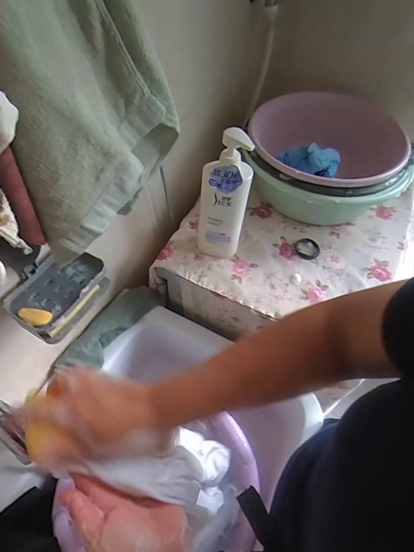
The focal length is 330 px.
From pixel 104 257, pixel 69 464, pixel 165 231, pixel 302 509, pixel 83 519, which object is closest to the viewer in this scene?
pixel 83 519

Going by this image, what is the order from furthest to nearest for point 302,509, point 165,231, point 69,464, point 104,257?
point 165,231, point 104,257, point 302,509, point 69,464

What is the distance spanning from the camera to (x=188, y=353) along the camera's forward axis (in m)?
0.783

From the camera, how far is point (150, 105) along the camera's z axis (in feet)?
1.311

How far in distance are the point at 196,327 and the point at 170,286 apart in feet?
0.356

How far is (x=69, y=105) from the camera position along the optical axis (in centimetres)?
31.6

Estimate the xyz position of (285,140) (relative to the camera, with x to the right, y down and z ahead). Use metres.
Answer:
(0.246, -0.428, 1.054)

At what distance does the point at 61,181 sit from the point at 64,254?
0.327 feet

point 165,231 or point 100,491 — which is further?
point 165,231

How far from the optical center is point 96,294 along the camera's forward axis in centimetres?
51.9

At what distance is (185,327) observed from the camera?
751 millimetres

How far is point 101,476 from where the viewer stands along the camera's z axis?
1.026 ft

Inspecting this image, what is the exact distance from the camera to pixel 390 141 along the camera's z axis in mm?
971

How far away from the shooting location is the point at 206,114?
920 mm

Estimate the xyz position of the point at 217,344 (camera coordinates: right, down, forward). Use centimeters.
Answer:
(2.4, 15.3, 74.3)

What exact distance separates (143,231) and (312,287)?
1.292 feet

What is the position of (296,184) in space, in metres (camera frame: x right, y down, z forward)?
(0.181, -0.184, 0.675)

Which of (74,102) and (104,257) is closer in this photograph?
(74,102)

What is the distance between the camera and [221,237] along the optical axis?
666mm

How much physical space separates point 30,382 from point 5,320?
169mm

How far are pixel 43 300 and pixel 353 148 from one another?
0.963 m

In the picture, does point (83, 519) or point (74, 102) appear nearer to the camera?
point (83, 519)

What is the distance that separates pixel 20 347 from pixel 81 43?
45.4cm
